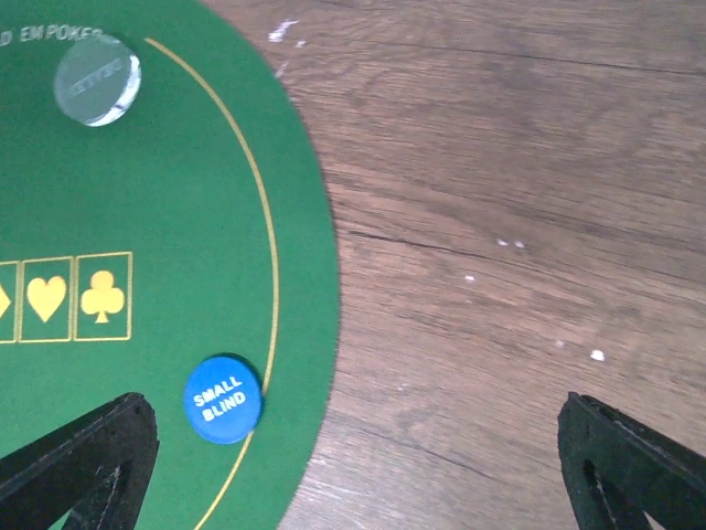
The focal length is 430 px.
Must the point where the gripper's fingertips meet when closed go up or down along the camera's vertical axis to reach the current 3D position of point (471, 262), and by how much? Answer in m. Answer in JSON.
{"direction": "up", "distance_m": 0.036}

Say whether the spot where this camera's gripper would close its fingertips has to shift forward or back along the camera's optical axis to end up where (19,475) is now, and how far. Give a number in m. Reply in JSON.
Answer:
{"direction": "back", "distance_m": 0.035}

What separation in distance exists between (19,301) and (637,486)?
35.2cm

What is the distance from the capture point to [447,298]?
0.226m

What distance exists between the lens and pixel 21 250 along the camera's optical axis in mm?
295

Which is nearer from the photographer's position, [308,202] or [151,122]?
[308,202]

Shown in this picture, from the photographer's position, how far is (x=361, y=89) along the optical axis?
0.250m

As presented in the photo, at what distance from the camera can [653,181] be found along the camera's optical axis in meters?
0.208

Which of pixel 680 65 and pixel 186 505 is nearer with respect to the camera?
pixel 680 65

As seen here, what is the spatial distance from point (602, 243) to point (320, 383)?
0.162 metres

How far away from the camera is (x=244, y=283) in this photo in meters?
0.253

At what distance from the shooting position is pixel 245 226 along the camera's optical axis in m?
0.256

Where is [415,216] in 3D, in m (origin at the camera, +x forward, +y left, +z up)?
(0.235, -0.035, 0.026)

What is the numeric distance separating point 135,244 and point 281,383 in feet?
0.430

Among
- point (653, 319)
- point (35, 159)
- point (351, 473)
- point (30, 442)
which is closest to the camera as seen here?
point (653, 319)

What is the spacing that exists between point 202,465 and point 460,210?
20.6 cm

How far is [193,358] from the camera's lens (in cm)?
25.6

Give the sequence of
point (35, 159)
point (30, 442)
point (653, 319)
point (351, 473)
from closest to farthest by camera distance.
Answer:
1. point (653, 319)
2. point (351, 473)
3. point (30, 442)
4. point (35, 159)

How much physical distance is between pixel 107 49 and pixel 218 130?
10.4 cm

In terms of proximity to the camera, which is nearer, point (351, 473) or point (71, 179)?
point (351, 473)

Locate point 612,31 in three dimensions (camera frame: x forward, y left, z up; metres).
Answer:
(0.220, -0.135, 0.120)

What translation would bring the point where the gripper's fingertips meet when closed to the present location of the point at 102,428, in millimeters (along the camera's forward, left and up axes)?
(-19, 46, 5)

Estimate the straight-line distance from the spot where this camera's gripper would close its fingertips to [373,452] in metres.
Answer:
0.148

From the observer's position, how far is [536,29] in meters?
0.229

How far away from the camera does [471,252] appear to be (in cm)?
22.6

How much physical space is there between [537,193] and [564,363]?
8.6 centimetres

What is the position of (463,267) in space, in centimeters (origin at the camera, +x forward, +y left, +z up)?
(22.6, -5.9, -0.1)
